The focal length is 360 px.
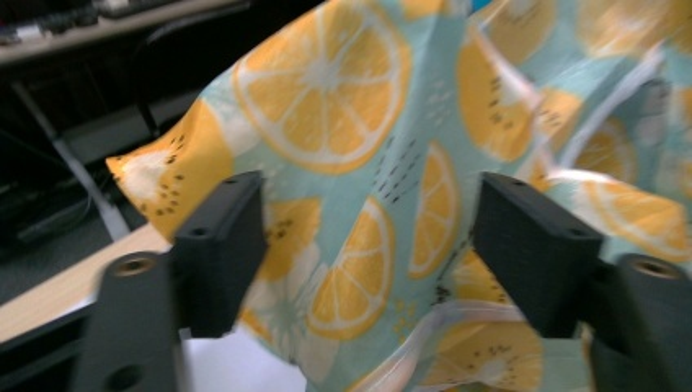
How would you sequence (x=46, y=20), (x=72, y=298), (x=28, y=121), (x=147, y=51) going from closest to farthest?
(x=72, y=298) → (x=147, y=51) → (x=46, y=20) → (x=28, y=121)

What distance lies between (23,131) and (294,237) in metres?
1.824

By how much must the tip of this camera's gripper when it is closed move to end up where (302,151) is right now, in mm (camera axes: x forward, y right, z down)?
(4, -24, -17)

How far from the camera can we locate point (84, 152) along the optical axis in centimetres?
137.3

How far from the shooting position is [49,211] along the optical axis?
156.1 cm

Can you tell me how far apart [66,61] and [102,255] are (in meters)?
0.765

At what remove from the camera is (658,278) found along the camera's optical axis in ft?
0.206

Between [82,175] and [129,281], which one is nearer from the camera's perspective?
[129,281]

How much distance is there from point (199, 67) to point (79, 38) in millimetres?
363

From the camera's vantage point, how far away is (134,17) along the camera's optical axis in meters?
1.025

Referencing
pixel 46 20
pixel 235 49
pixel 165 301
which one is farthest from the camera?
pixel 46 20

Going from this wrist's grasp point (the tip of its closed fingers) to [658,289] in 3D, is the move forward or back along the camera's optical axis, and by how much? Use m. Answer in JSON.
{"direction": "back", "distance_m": 0.051}

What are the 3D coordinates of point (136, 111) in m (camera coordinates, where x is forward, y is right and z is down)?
(1.447, -0.862, -0.347)

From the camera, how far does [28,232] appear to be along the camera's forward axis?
1481mm

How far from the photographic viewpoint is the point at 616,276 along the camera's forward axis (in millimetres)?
65

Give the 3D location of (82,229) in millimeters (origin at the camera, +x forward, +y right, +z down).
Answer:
(1472, -1104, 139)

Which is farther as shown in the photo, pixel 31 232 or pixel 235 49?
pixel 31 232

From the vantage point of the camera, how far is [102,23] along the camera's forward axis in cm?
101.4

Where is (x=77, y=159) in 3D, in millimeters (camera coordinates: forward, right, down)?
(1360, -1039, -144)

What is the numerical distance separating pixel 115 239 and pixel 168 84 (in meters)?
0.829

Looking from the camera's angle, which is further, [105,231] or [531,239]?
[105,231]

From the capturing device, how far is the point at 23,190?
1.611 metres

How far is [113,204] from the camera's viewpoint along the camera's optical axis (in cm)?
152.1

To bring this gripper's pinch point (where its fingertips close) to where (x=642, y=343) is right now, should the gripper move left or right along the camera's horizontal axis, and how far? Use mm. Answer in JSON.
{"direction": "right", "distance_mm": 34}

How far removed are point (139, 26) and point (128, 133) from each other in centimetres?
64.5

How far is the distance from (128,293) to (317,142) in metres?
0.069

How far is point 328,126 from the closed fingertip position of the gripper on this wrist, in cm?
2.9
